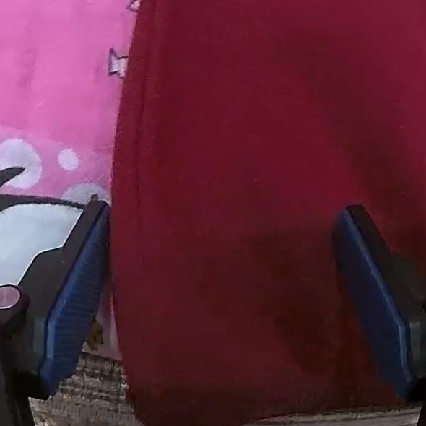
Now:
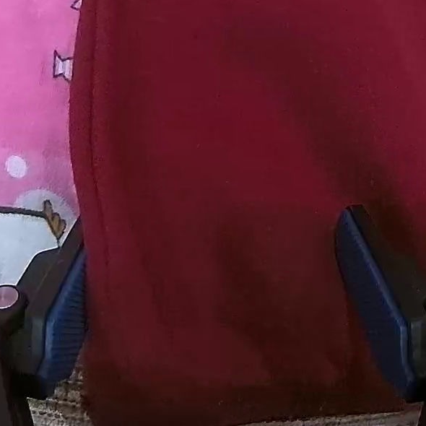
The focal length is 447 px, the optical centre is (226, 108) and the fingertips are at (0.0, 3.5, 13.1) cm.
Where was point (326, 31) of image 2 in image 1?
[365, 44]
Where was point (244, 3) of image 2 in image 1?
[292, 15]
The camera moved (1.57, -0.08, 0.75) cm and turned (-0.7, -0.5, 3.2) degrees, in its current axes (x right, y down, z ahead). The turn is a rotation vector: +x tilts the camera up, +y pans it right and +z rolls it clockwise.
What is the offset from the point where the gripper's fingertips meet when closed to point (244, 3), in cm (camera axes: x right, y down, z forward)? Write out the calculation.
Match in image 1: (292, 15)
Lens distortion: small
With the camera's turn undone = (292, 15) rotated by (0.7, 0.5, -3.2) degrees = (291, 6)
Disparity in x = 291 − 244 = 47 px
Pixels from centre = 291 − 226 = 65 px
Depth = (focal length × move right − pixels from centre × move ahead) / disparity = (447 × 1.57 − 65 × 0.75) / 47 = (701.79 − 48.75) / 47 = 653.04 / 47 = 13.9 cm
Right of the camera = (x − centre x) × depth / focal length = (244 − 226) × 13.9 / 447 = 0.6 cm
Down from the camera = (y − centre y) × depth / focal length = (3 − 108) × 13.9 / 447 = -3.3 cm
From the fingertips = (right, down, depth) − fingertips = (0.6, -3.3, 13.9) − (0.0, 3.5, 13.1) = (0.6, -6.8, 0.8) cm
Between the fingers? no
